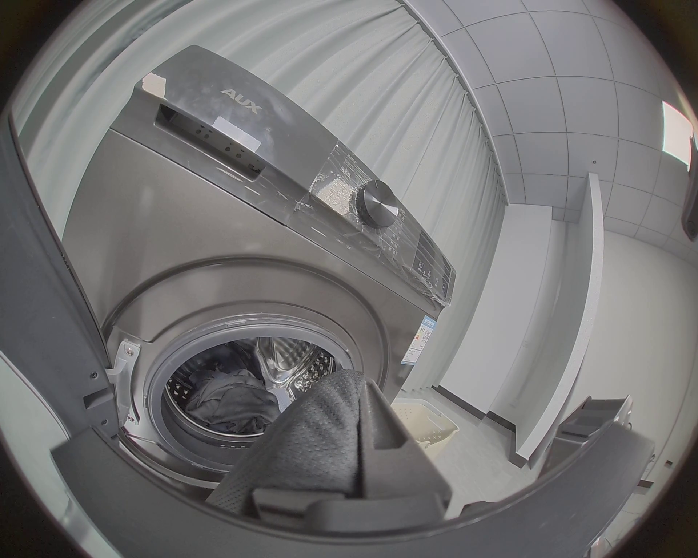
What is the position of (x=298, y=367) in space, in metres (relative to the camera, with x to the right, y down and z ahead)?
(-0.172, 0.310, 0.596)

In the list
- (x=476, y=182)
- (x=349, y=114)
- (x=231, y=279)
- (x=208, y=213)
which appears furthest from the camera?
(x=476, y=182)

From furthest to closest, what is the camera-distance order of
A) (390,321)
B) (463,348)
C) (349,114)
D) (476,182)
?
(463,348)
(476,182)
(349,114)
(390,321)

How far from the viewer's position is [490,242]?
78.84 inches

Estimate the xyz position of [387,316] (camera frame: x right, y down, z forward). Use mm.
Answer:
(62, 62, 294)

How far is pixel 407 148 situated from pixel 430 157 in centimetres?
23.4

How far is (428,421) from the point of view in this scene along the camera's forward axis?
29.26 inches

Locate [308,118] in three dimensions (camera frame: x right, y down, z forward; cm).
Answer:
(-4.4, -17.1, 16.2)

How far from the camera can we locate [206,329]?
16.0 cm

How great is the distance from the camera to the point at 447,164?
3.896 feet

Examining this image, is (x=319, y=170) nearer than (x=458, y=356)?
Yes

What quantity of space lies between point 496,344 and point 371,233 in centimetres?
249.5

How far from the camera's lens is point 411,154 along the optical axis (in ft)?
3.218

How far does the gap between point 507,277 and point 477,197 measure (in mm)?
1192

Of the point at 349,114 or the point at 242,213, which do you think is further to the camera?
the point at 349,114

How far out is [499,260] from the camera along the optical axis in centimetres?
212.4

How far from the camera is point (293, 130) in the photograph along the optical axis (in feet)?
0.507

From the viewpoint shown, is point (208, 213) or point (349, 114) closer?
point (208, 213)

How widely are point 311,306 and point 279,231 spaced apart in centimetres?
9.7

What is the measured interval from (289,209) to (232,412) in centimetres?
39.9

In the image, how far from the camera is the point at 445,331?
1.732 m

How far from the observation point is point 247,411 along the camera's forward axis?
302 mm
